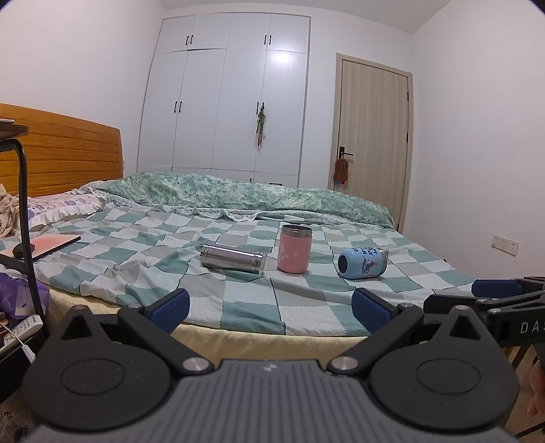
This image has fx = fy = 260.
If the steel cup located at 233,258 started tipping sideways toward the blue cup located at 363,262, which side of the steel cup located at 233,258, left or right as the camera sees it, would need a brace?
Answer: right
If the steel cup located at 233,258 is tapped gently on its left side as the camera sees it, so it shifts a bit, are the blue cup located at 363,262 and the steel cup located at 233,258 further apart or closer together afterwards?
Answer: closer together
